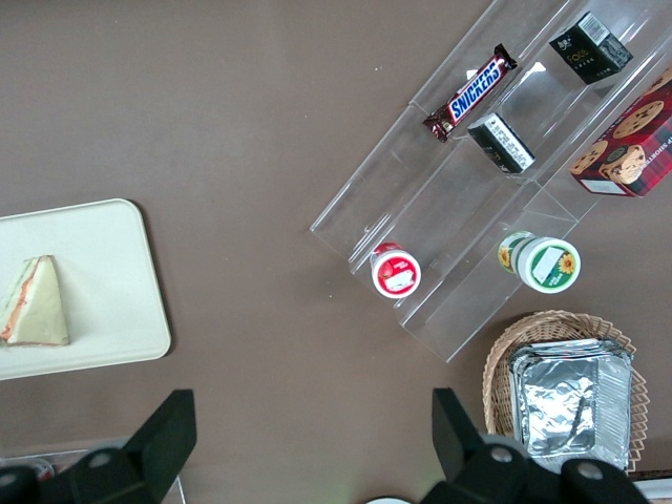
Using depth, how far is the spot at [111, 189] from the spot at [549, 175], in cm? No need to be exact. 61 cm.
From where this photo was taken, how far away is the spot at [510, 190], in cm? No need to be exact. 60 cm.
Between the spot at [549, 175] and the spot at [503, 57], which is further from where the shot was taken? The spot at [549, 175].
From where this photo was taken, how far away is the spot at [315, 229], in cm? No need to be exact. 62 cm.
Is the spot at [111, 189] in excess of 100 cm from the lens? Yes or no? No.
